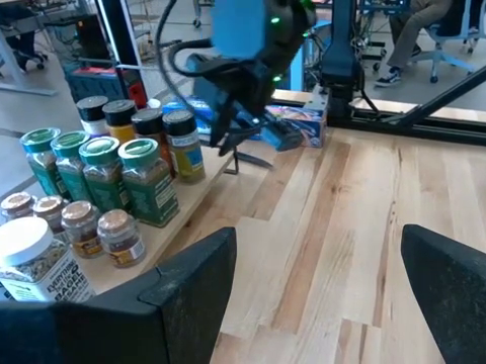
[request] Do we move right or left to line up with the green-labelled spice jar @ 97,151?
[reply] Left, judging by the image.
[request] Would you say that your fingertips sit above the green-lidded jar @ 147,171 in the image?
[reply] No.
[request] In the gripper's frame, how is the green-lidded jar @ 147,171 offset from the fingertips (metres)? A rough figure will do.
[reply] The hand-frame displacement from the fingertips to the green-lidded jar @ 147,171 is 0.17 m left, 0.06 m down and 0.26 m forward.
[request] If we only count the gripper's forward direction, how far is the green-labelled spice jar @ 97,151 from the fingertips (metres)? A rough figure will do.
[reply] 0.27 m from the fingertips.
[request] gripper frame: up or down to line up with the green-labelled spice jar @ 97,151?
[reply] In gripper coordinates, pointing straight at the green-labelled spice jar @ 97,151 requires the gripper to move down.
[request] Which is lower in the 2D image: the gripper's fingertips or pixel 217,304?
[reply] Pixel 217,304 is lower in the 2D image.
